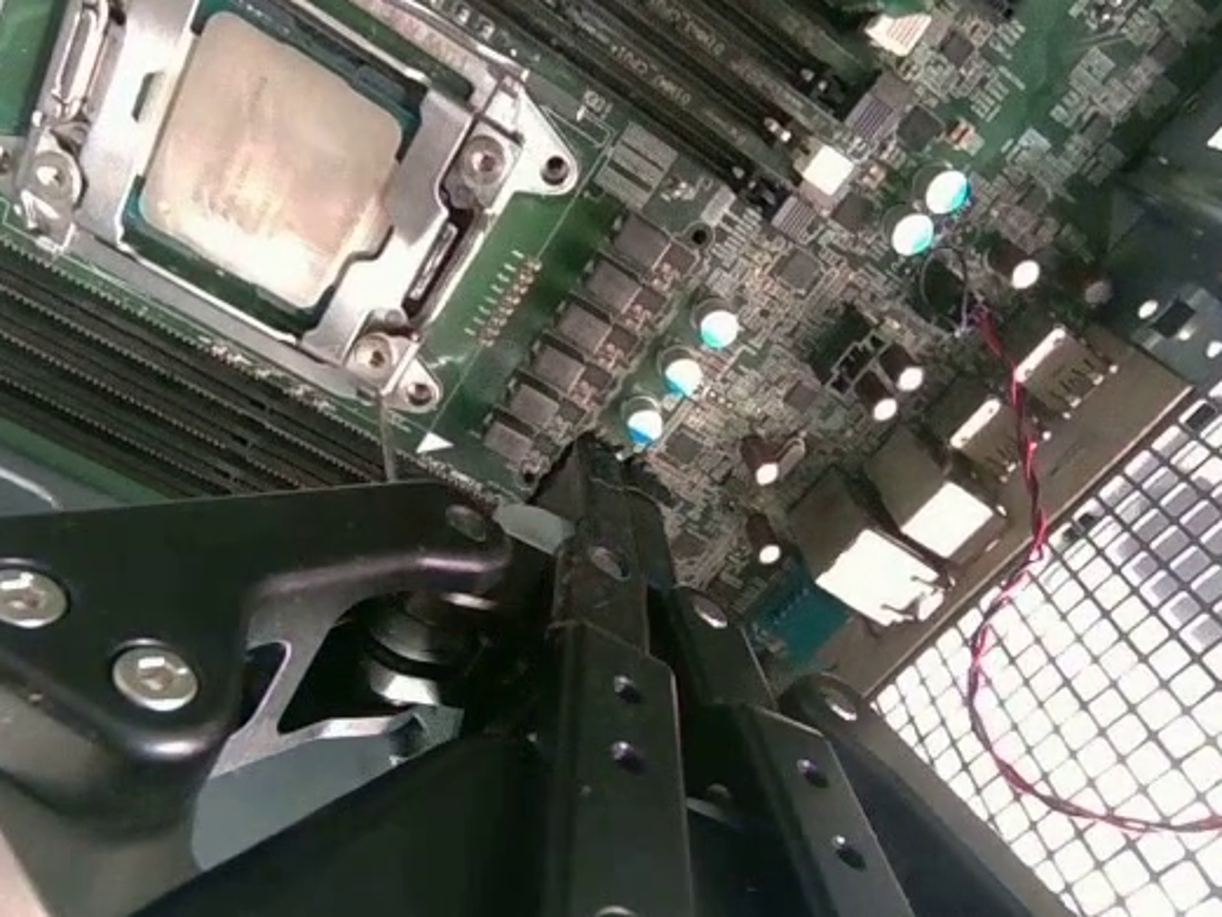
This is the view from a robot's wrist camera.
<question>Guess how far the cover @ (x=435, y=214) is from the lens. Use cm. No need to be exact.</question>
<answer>18 cm</answer>
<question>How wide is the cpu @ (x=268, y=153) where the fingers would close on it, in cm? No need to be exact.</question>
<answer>4 cm</answer>
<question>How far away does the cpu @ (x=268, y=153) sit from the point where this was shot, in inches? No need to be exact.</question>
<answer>7 in</answer>
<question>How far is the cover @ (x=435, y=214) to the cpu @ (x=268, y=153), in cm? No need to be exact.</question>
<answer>3 cm</answer>
